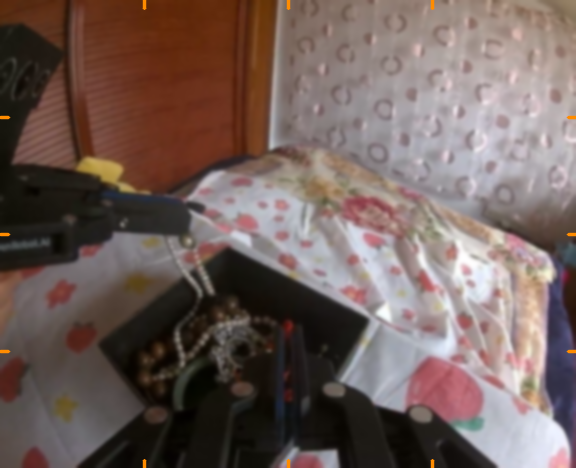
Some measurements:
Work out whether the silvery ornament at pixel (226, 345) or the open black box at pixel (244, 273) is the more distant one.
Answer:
open black box
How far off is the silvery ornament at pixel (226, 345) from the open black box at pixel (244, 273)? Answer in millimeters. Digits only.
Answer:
62
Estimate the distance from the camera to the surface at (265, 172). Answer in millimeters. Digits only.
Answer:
1060
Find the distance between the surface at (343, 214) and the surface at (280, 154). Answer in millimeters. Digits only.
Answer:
505
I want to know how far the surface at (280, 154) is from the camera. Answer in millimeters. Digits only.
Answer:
1249
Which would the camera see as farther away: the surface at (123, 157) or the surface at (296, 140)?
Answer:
surface at (296, 140)
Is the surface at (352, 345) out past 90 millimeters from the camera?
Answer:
Yes
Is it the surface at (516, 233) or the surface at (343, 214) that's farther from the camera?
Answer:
surface at (516, 233)
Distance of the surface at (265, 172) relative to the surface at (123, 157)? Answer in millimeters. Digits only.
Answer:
534
